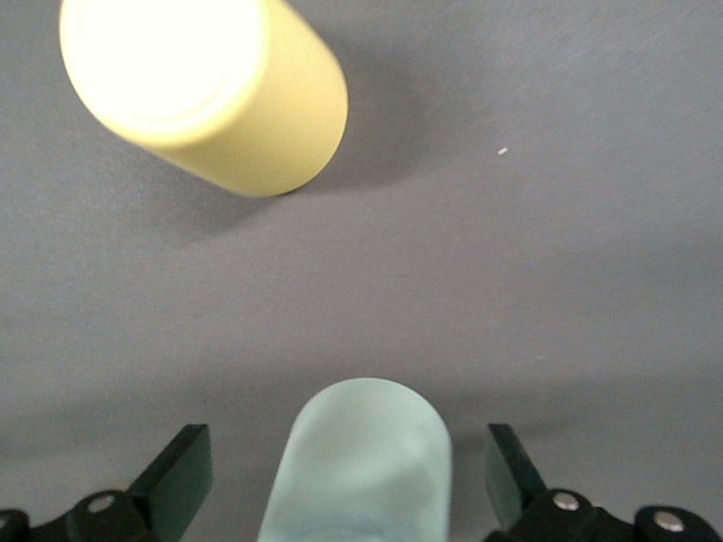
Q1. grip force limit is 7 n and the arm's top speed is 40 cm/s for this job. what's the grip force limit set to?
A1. 7 n

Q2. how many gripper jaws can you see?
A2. there are two gripper jaws in view.

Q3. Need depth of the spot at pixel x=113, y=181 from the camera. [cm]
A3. 21.3 cm

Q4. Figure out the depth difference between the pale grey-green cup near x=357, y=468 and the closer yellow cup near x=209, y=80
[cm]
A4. 3.4 cm

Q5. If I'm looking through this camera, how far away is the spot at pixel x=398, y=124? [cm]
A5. 20.0 cm

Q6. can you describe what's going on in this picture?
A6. a gripper with two dark jaws is over a plain grey surface, with a pale greenish cup-like object between the jaws. a yellow cup-like object is near the top left, with its end brightly lit.

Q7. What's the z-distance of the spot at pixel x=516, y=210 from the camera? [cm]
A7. 20.0 cm

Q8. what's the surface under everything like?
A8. it's a plain grey surface with a smooth, matte look.

